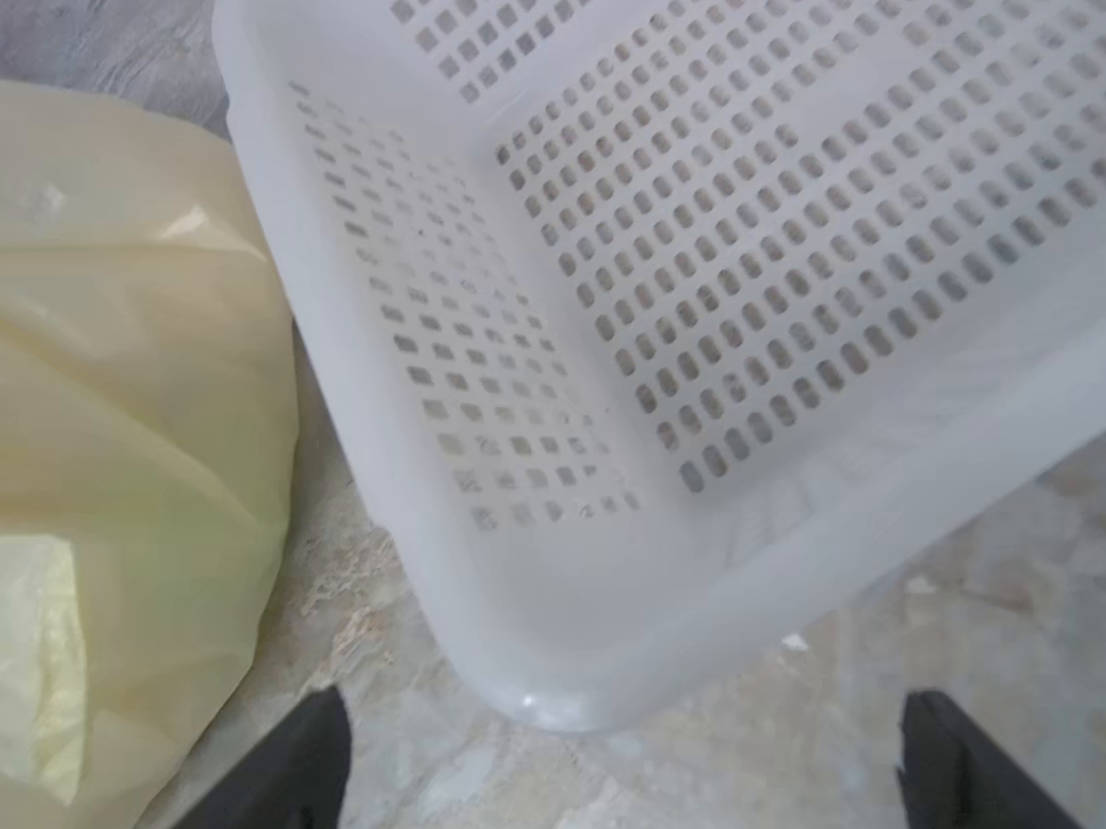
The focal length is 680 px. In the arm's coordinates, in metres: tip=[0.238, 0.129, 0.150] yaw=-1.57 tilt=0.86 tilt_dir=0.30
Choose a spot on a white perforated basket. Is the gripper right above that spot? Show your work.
White perforated basket: pixel (814, 99)
Where the gripper would land: (713, 692)
Error right in the picture ≈ 0.027 m
Error up in the picture ≈ 0.192 m
Picture right, in the arm's axes = (cos(yaw), sin(yaw)) = (cos(-1.57), sin(-1.57)) = (0.001, -1.000)
Picture up, in the arm's axes = (-sin(yaw), cos(yaw)) = (1.000, 0.001)
Move = error right × picture right + error up × picture up = 0.027 × (0.001, -1.000) + 0.192 × (1.000, 0.001) = (0.192, -0.027) m
Goal = tip + move = (0.238, 0.129) + (0.192, -0.027) = (0.430, 0.102) m
Length of the move = √(0.192² + (-0.027)²) = 0.194 m
Lined up (within 0.02 m)? 0.194 ≥ 0.02, so no
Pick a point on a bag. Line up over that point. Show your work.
Bag: pixel (4, 403)
Where the gripper would land: (713, 692)
Error right in the picture ≈ -0.202 m
Error up in the picture ≈ 0.065 m
Picture right, in the arm's axes = (cos(yaw), sin(yaw)) = (cos(-1.57), sin(-1.57)) = (0.001, -1.000)
Picture up, in the arm's axes = (-sin(yaw), cos(yaw)) = (1.000, 0.001)
Move = error right × picture right + error up × picture up = -0.202 × (0.001, -1.000) + 0.065 × (1.000, 0.001) = (0.065, 0.202) m
Goal = tip + move = (0.238, 0.129) + (0.065, 0.202) = (0.303, 0.331) m
Length of the move = √(0.065² + 0.202²) = 0.212 m
Lined up before moving (within 0.02 m)? 0.212 ≥ 0.02, so no
